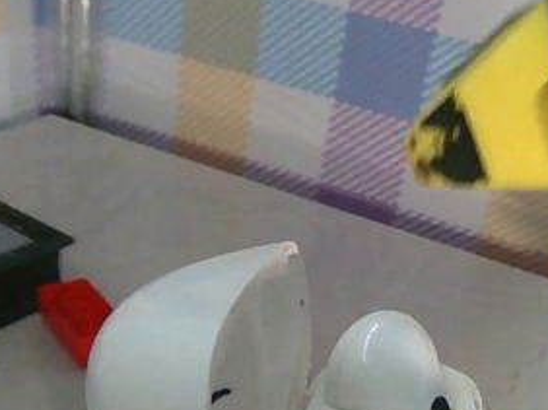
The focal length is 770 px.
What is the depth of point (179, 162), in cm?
74.5
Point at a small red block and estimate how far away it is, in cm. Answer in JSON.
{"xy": [74, 307], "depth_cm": 46.7}
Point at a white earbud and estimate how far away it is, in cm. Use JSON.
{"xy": [385, 372], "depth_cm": 7.9}
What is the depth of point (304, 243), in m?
0.638
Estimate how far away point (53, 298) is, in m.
0.473
